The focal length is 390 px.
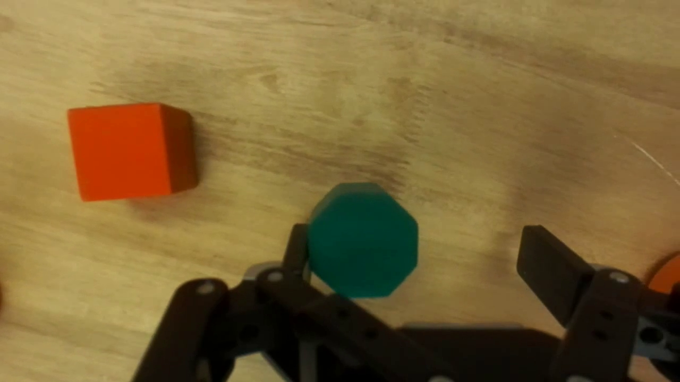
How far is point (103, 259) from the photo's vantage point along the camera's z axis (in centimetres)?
16.7

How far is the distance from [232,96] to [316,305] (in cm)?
10.3

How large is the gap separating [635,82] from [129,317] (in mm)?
241

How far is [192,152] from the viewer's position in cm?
16.0

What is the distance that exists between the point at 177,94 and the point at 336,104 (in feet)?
0.215

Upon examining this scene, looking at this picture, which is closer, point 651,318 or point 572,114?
point 651,318

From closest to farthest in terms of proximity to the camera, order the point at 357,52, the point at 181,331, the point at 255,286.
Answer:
the point at 181,331 < the point at 255,286 < the point at 357,52

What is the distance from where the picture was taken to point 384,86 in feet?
0.537

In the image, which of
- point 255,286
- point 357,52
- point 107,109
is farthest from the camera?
point 357,52

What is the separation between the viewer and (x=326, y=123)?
6.47 inches

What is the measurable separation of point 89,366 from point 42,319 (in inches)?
1.12

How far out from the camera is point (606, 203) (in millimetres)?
173

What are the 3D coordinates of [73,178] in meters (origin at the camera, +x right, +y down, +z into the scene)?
(-0.112, -0.006, 0.163)

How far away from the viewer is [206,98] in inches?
6.35

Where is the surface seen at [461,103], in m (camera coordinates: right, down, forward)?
(0.051, -0.038, 0.166)

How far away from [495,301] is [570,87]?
99mm

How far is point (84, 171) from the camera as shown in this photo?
5.31 inches

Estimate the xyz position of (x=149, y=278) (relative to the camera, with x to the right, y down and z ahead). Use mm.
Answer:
(-84, 37, 169)

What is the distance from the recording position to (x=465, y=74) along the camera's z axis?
164 mm

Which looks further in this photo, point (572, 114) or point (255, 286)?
point (572, 114)

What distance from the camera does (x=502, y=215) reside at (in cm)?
17.2

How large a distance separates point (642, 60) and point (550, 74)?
0.131 ft

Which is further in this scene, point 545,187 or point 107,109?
point 545,187
